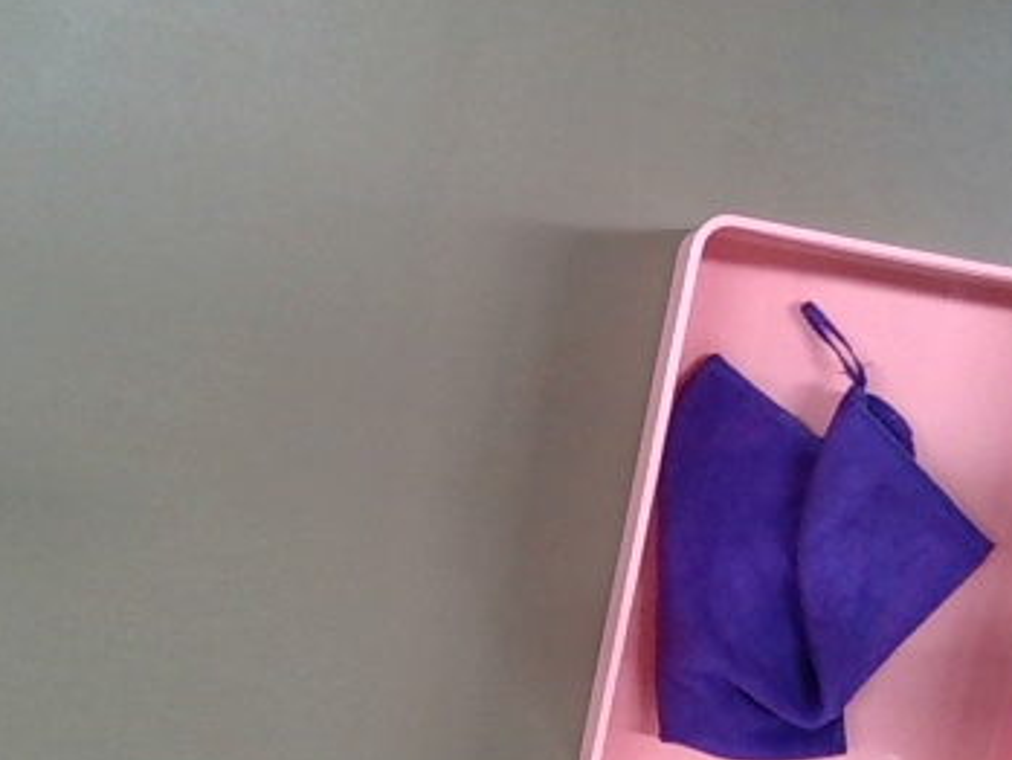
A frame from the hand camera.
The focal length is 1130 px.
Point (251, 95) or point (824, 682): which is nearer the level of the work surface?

point (251, 95)

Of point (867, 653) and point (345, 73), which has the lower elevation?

point (345, 73)

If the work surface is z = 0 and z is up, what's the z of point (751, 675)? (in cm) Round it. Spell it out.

three centimetres

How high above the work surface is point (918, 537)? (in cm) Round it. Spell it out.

two centimetres

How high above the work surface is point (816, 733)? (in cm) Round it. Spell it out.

two centimetres

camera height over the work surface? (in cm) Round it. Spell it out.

fifty-five centimetres

